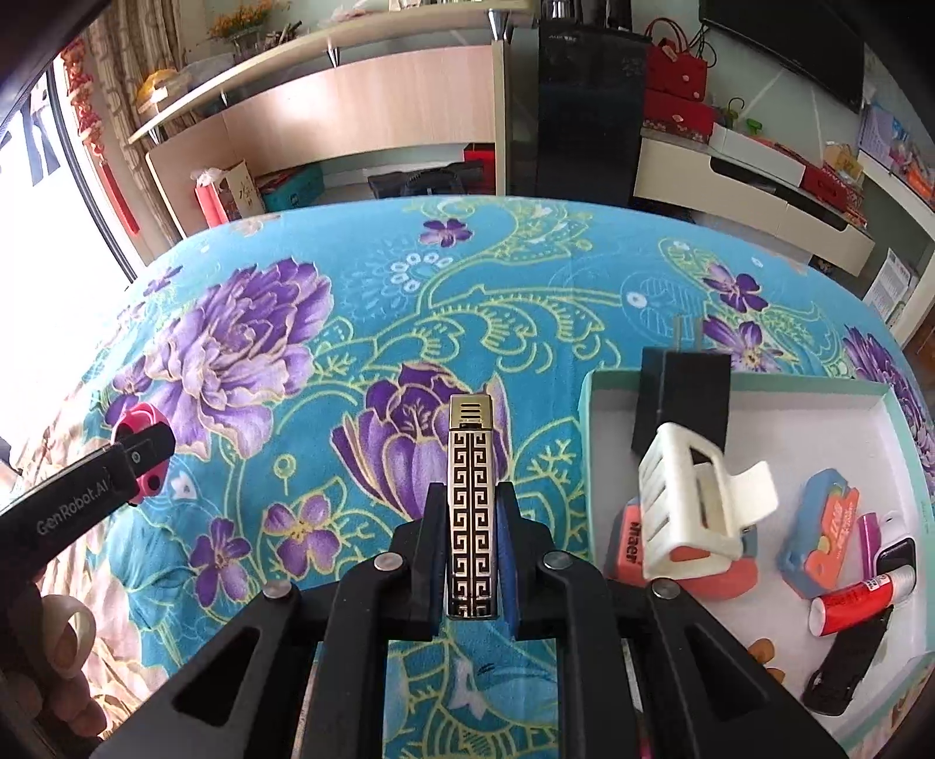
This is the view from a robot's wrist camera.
How far does the slim gold-and-black patterned lighter at [472, 456] sit from the black plug at [681, 397]? Approx. 9.0 cm
Looking at the slim gold-and-black patterned lighter, how wide is it? Approx. 1.5 cm
what depth is the teal floral cloth at Approx. 20.9 cm
